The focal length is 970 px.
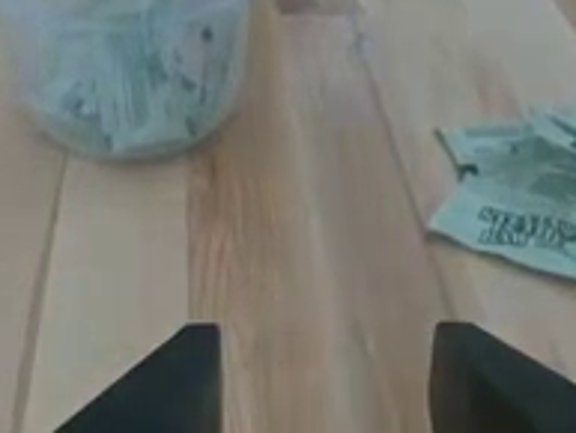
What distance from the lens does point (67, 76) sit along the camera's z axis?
32.4 centimetres

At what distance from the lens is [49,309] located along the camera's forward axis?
289mm

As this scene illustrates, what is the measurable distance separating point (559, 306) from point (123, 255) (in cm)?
13.6

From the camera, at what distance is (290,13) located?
1.482 ft

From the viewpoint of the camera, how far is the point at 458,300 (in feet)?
0.978

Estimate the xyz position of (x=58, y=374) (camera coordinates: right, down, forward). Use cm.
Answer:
(-6.5, 4.4, 26.8)

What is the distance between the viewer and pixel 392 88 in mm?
398

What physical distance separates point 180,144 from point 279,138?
0.127 ft

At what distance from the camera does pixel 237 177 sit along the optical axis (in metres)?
0.345

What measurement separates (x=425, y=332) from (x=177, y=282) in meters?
0.077

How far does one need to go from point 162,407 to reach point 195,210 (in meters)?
0.250

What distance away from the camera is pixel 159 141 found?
1.137ft

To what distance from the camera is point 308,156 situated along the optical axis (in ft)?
1.170

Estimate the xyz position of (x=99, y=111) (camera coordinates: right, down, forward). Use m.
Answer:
(-0.066, -0.037, 0.334)

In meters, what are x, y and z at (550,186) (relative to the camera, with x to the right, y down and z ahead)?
(0.091, -0.011, 0.342)

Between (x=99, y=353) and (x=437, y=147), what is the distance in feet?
0.509

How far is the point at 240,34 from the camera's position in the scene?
1.119 feet
